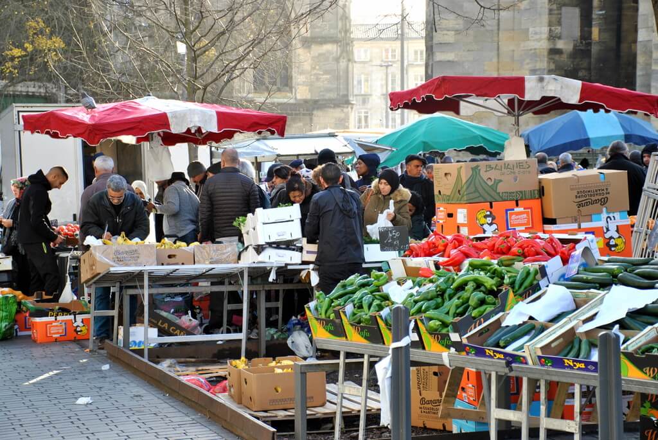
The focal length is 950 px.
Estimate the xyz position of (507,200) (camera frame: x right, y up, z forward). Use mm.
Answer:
(1843, 199, 9789)

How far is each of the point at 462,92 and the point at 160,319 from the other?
4213mm

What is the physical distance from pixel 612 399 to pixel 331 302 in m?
2.71

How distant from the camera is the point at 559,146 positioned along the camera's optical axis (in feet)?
60.8

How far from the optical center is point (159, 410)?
7.74 m

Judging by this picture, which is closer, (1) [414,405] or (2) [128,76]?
(1) [414,405]

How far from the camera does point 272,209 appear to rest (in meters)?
9.88

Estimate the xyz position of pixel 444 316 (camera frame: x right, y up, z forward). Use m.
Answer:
(0.67, -0.56, 5.47)

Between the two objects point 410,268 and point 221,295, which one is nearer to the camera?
point 410,268

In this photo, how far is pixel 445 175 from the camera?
32.7 feet

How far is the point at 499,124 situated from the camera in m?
27.6

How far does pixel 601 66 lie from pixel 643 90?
401 cm

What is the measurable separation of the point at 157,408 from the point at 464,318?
138 inches

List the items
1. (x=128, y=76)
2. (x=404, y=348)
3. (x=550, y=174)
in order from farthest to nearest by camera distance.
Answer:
(x=128, y=76), (x=550, y=174), (x=404, y=348)

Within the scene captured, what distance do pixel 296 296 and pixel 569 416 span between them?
5.23m

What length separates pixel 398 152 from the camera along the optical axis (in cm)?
1833

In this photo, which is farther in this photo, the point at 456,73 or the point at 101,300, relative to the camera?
the point at 456,73

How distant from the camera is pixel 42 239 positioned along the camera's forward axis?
12.5 meters

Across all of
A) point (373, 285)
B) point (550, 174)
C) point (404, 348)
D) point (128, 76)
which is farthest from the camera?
point (128, 76)

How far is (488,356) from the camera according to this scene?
5039mm

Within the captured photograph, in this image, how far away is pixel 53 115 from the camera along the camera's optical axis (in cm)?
1188

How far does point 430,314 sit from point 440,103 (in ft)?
26.4

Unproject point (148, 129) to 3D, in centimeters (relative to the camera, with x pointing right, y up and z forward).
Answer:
(-222, 111, 1166)
